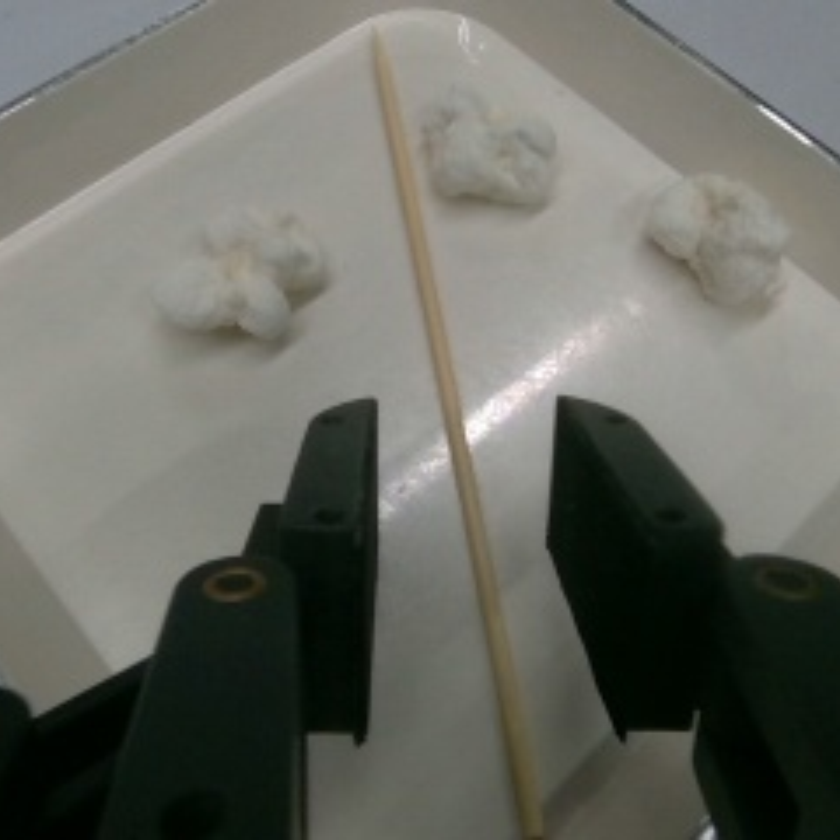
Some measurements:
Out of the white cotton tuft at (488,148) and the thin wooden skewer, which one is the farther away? The white cotton tuft
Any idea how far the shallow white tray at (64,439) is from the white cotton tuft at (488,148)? 9 cm
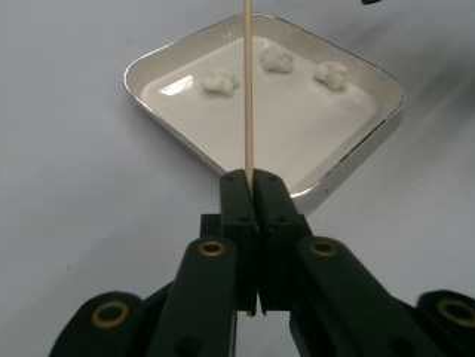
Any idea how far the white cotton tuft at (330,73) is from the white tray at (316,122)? 4 cm
